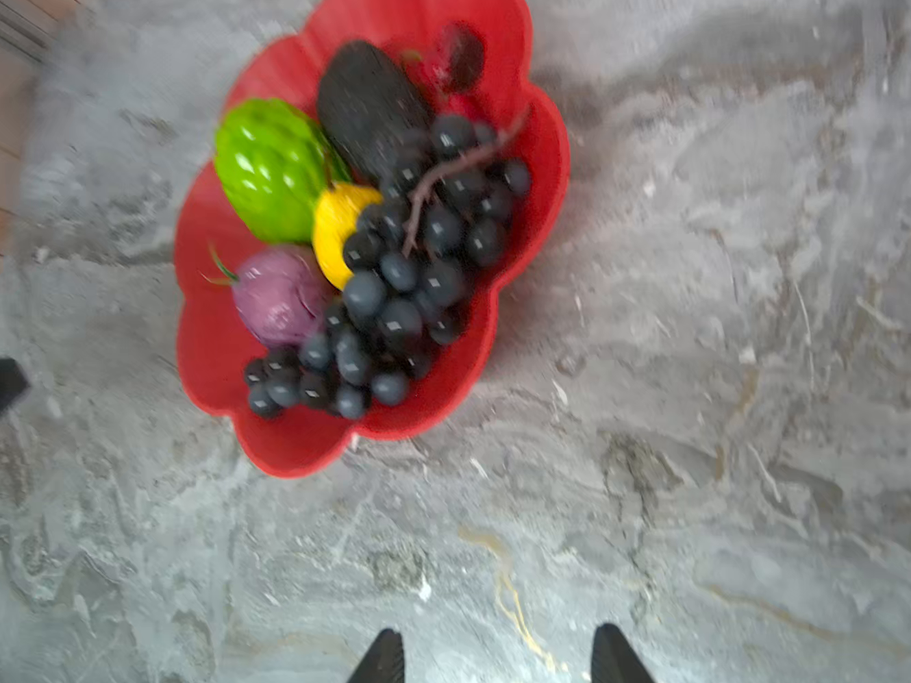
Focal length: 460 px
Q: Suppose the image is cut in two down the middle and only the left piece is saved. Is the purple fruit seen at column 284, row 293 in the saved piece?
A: Yes.
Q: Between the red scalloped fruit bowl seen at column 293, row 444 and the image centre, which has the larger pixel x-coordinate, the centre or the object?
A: The centre.
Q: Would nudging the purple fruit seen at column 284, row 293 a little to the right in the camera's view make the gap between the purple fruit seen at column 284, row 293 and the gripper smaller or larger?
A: Smaller.
